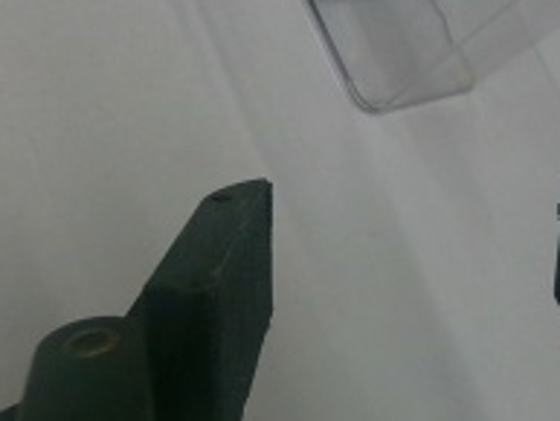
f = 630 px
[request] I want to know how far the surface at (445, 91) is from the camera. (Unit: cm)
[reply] ~21.8 cm
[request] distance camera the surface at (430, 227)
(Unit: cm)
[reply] ~19.5 cm
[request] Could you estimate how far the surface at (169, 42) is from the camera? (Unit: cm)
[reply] ~17.7 cm
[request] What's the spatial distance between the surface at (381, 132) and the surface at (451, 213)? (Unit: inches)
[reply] ~1.4 in
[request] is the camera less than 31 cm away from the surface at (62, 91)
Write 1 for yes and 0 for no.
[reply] 1
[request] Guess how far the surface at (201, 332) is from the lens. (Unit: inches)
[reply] ~2.8 in
